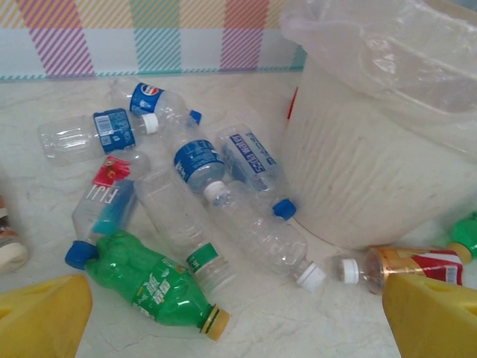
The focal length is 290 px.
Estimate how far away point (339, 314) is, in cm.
35.3
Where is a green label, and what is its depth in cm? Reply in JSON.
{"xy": [206, 253], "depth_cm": 33.5}
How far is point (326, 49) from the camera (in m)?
0.24
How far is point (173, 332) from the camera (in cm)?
31.9
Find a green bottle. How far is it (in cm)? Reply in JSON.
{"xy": [153, 283], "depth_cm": 29.2}
